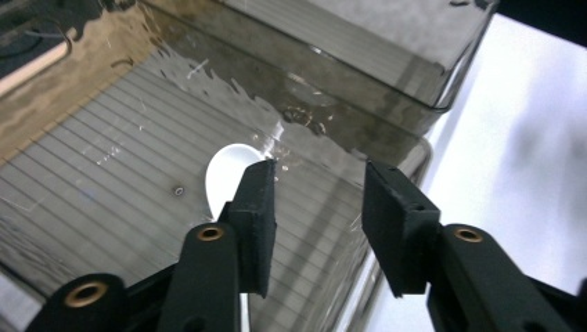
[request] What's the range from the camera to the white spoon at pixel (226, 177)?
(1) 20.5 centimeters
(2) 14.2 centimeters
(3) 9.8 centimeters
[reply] (1)
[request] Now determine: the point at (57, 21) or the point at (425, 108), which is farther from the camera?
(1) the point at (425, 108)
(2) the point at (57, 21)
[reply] (2)
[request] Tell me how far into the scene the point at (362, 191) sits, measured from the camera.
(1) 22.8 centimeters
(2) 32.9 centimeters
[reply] (1)
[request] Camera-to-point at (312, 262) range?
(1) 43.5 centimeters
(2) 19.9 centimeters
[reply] (2)
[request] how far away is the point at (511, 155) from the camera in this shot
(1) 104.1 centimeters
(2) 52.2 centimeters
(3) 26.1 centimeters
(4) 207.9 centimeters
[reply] (3)
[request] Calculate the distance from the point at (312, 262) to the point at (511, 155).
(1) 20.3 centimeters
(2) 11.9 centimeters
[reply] (1)
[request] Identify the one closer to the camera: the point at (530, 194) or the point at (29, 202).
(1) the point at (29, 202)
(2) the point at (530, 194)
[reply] (1)
